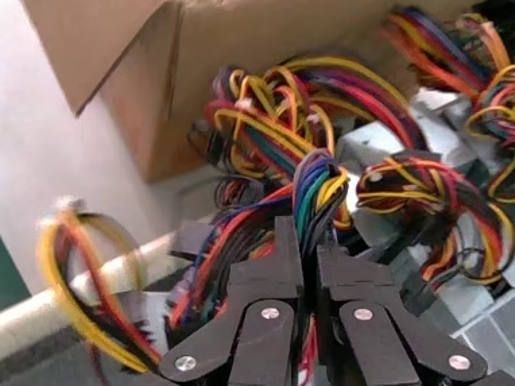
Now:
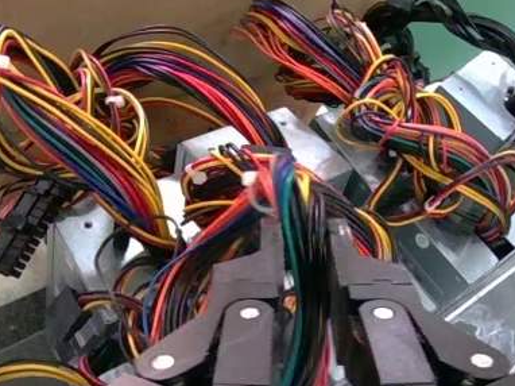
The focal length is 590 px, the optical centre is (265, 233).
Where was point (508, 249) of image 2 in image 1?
out of view
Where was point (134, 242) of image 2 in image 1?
hidden
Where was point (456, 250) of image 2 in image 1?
out of view
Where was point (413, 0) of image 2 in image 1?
out of view
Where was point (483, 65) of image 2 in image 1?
out of view
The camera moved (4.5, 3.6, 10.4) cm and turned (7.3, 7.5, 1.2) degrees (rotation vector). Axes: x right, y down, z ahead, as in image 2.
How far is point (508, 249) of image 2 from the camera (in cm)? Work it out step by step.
Match in image 1: out of view, so can't triangulate
Depth by eye ≈ 37.1 cm
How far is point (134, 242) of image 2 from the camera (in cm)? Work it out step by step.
Match in image 1: hidden, so can't triangulate
Depth by eye ≈ 28.9 cm
